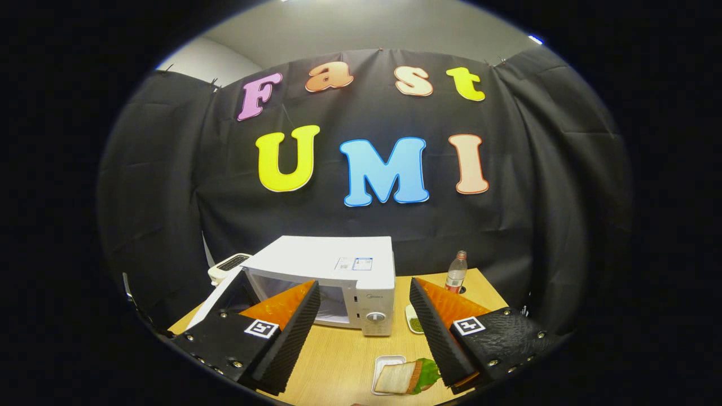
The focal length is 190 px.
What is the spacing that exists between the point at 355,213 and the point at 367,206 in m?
0.062

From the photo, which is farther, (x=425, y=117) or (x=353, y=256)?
(x=425, y=117)

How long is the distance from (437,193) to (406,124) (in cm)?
35.2

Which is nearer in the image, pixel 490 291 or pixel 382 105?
pixel 490 291

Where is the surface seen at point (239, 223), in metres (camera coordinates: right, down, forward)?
(-0.616, 0.096, 0.755)

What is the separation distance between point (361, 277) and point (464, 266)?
354 mm

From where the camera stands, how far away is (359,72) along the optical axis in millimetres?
638

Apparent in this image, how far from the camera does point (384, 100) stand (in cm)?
66.1

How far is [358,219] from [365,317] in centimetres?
45.8

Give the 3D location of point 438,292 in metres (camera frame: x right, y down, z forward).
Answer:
(0.055, 0.071, 0.109)

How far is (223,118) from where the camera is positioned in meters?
0.676

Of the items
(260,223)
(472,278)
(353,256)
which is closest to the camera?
(353,256)

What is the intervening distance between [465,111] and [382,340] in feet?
3.470

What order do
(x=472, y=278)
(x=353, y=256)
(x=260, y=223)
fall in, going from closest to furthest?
(x=353, y=256) → (x=472, y=278) → (x=260, y=223)

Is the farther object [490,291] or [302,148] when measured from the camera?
[302,148]

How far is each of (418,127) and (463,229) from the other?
0.541m

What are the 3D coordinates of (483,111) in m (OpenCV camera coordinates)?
(0.596, -0.530, 0.623)

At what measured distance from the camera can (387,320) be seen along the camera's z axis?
1.158 ft

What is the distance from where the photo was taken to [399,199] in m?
0.728

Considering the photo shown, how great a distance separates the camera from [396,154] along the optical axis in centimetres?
70.1

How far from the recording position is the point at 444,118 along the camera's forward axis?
0.657 metres

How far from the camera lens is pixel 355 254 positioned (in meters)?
0.492

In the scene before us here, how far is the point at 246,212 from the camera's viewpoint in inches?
29.52
